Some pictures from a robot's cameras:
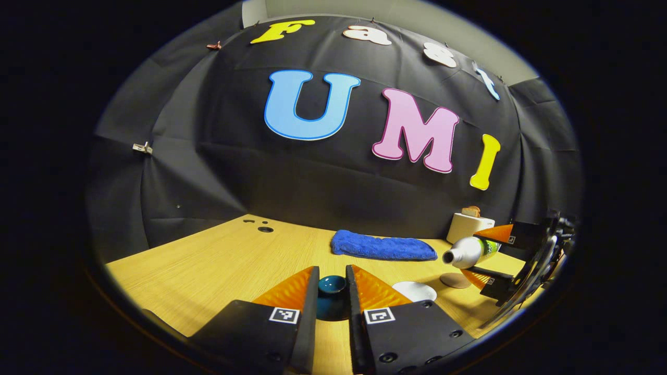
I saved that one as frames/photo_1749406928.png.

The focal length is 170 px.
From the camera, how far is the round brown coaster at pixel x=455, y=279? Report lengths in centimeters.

28.2cm

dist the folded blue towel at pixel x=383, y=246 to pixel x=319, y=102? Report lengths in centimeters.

60.2cm

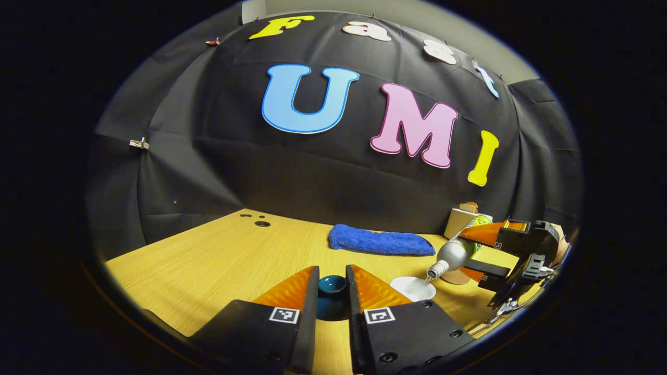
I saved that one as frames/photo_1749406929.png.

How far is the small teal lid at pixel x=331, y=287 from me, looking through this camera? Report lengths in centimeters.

11.1cm

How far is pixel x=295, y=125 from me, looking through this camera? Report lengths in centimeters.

53.3cm

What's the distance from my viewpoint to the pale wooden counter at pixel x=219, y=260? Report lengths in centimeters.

23.5cm

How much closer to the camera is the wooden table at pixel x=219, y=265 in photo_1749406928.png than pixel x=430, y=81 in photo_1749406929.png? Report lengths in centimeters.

28.9cm

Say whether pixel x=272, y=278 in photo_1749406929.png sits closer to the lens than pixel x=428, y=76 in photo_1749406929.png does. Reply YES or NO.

YES

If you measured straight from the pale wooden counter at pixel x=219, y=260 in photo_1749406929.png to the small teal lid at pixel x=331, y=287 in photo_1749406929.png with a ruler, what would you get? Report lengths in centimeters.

25.9cm

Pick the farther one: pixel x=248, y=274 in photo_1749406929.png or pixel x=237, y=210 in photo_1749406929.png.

pixel x=237, y=210 in photo_1749406929.png

